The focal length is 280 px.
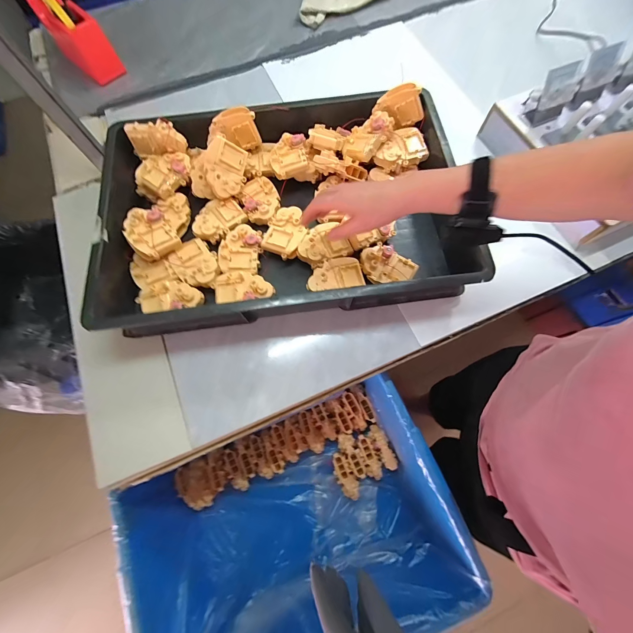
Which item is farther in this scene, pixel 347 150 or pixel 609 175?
pixel 347 150

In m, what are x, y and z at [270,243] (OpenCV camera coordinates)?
(-0.082, -0.131, 0.497)

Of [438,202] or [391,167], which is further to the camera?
[391,167]

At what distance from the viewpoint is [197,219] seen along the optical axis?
0.518 meters

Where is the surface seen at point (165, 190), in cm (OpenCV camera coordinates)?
(-27.6, -23.0, 51.1)

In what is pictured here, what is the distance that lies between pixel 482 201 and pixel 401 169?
27.0 cm

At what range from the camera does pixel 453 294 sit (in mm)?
486

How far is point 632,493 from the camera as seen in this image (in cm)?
16.4

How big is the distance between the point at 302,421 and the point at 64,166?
2.626 ft

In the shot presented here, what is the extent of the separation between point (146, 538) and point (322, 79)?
1130 mm

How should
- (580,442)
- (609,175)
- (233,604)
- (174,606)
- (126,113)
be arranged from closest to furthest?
(580,442), (609,175), (174,606), (233,604), (126,113)

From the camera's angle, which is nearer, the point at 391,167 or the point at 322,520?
the point at 391,167

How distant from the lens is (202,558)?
579 millimetres

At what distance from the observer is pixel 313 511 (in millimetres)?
635

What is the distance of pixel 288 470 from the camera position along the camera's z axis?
65.7 centimetres

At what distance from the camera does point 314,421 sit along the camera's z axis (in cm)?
65.3

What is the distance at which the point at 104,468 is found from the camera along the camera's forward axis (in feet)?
1.347

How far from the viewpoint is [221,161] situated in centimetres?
50.6

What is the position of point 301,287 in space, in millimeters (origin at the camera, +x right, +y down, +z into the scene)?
(-27, -53, 510)

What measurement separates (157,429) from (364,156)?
1.917 feet

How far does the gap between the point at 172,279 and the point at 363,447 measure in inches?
20.82

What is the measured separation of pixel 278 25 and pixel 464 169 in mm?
795

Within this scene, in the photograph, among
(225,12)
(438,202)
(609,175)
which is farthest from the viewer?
(225,12)
